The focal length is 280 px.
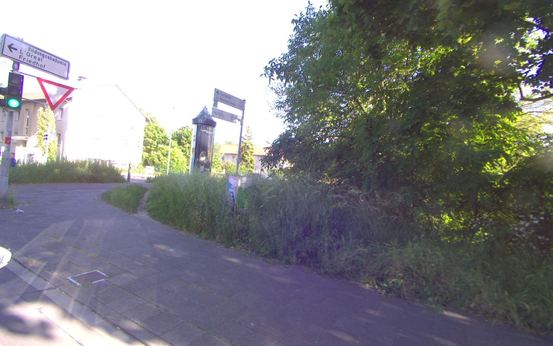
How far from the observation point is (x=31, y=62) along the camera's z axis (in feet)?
22.9

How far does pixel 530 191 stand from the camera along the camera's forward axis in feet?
19.0

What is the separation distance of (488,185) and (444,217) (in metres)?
1.26

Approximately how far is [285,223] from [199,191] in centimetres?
276

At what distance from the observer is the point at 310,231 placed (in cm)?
562

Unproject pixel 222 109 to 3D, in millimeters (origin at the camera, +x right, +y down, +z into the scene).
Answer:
(-1239, -1530, 6328)

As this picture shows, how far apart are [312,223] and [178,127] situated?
4067cm

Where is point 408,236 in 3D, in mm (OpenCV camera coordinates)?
(2540, 1042, 5520)

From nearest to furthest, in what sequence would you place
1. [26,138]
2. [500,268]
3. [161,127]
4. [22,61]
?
[500,268] < [22,61] < [26,138] < [161,127]

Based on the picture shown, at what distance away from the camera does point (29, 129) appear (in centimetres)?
3454

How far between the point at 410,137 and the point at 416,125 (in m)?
0.28

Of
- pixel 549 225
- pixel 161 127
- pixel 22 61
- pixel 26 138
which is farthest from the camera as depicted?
pixel 161 127

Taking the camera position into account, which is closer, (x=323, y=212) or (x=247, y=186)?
(x=323, y=212)

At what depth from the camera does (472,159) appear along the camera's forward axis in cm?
574

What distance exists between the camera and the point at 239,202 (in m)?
6.72

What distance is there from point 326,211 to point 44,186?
408 inches

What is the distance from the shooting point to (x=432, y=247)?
4.79m

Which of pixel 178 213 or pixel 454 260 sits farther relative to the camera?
pixel 178 213

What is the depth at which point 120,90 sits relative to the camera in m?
35.8

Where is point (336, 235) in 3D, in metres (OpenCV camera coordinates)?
(1.10, 0.97, 5.30)

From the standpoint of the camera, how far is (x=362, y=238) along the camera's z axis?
5.75m

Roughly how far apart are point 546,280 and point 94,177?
48.2 feet

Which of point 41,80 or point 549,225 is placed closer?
point 549,225
